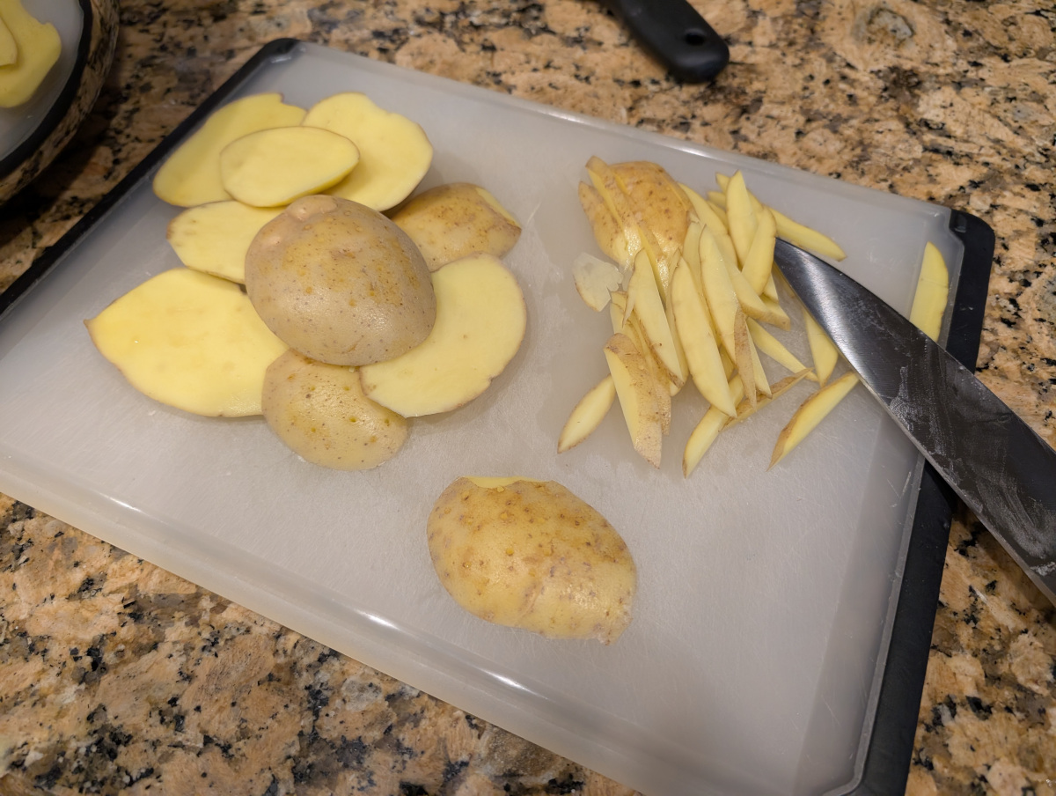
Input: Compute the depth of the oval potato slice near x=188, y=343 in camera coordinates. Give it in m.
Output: 0.42 meters from the camera.
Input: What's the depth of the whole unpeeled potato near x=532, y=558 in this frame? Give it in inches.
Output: Approximately 14 inches.
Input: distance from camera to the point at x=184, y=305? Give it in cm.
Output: That's 43 centimeters.
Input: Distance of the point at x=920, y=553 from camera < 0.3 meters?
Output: Nope.
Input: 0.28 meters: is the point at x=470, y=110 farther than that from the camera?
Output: Yep.
